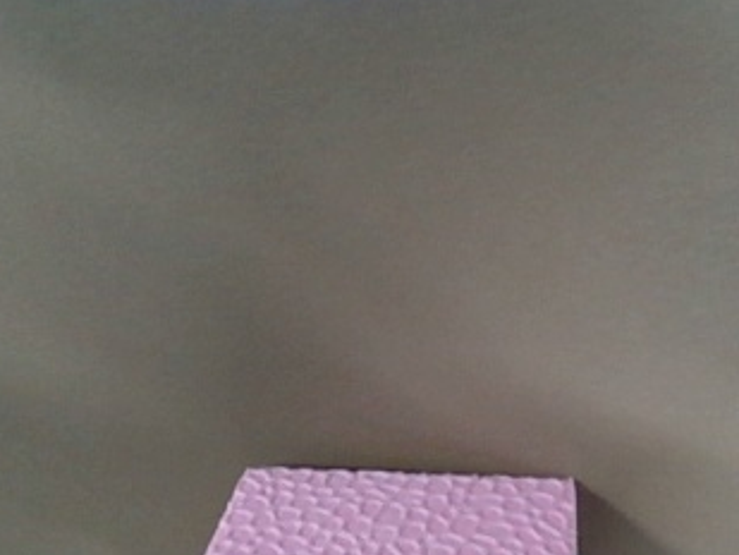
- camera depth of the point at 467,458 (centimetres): 15.7
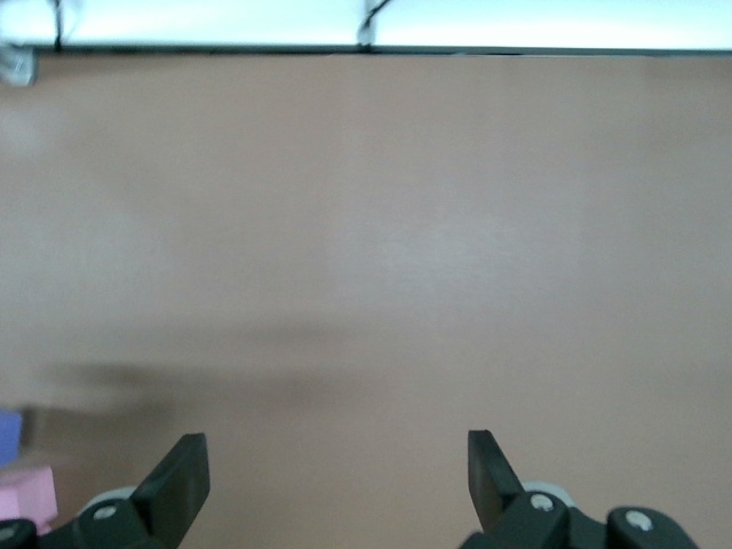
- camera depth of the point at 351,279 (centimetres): 59.0
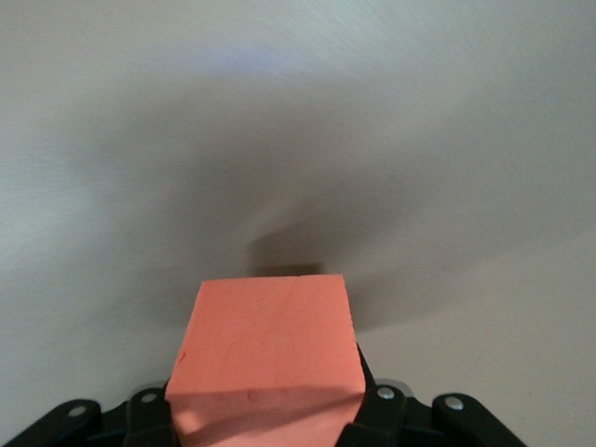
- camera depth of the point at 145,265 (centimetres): 17.7
